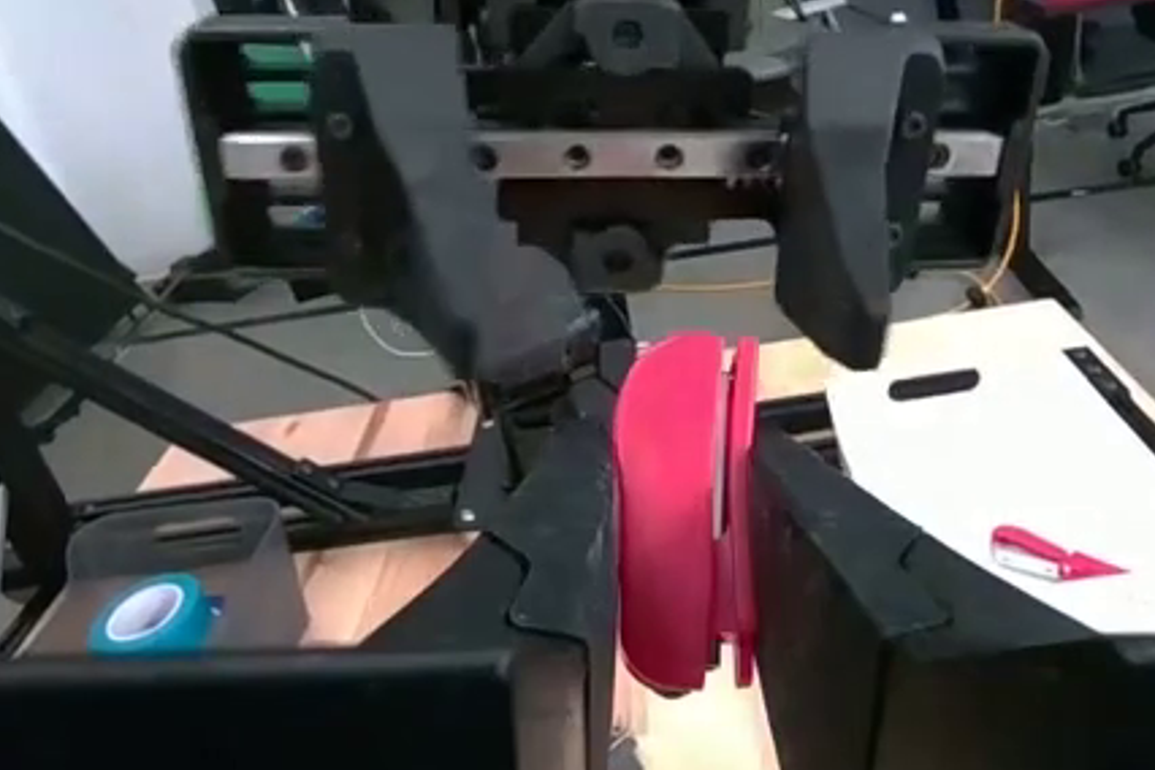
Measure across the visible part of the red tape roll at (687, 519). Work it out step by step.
Physical size ≈ 4.0 cm
Edges: (685, 334), (685, 692)
Apparent size = 692 − 334 = 358 px
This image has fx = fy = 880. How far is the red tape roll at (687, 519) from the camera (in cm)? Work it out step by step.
Distance = focal length × physical size / apparent size = 880 × 4.0 / 358 = 9.8 cm
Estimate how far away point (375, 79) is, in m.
0.167
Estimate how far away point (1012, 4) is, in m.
2.051
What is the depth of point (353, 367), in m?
2.595
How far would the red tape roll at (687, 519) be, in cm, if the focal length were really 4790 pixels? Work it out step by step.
Distance = focal length × physical size / apparent size = 4790 × 4.0 / 358 = 53.5 cm
